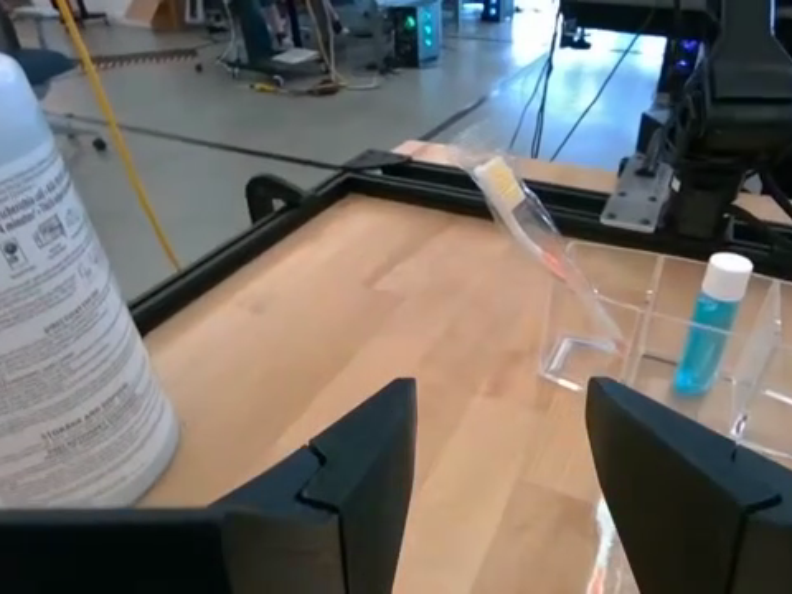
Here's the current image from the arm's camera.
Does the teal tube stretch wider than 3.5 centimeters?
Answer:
no
